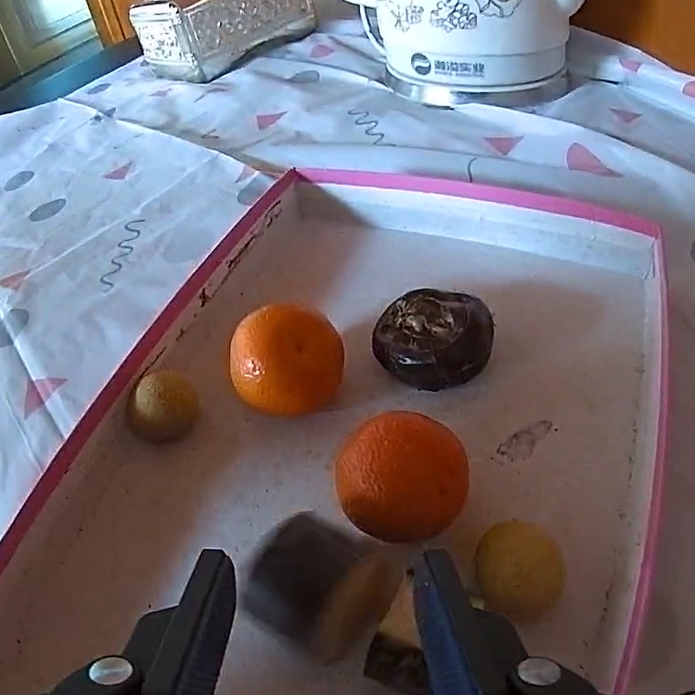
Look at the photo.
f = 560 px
<question>Which way should the silver tissue box located at column 226, row 17 slide to reach the farther side edge of the photo, right or left?</question>
<answer>right</answer>
<question>Would the silver tissue box located at column 226, row 17 overhang the gripper more than the dark fruit located at column 434, row 337 does?</question>
<answer>yes</answer>
<question>If this image were displayed mirrored, would the silver tissue box located at column 226, row 17 show up on the right or left half?</question>
<answer>right</answer>
